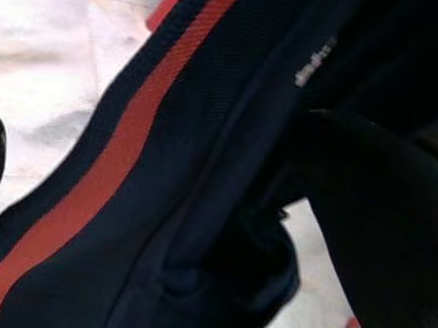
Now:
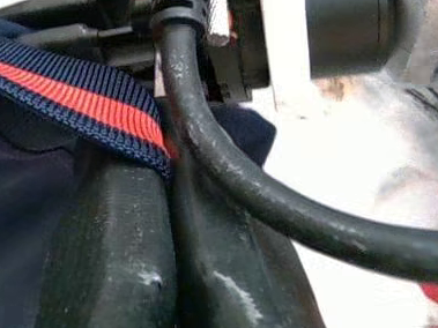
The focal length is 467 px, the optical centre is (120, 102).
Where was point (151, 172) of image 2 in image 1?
moved
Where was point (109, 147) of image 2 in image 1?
moved
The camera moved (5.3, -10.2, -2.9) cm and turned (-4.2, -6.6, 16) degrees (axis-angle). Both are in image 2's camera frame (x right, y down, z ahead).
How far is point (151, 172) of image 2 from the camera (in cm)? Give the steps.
Match in image 1: it moved, so can't triangulate
Estimated depth ~ 6.8 cm
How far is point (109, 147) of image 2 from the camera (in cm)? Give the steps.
Match in image 1: it moved, so can't triangulate
Estimated depth ~ 7.0 cm
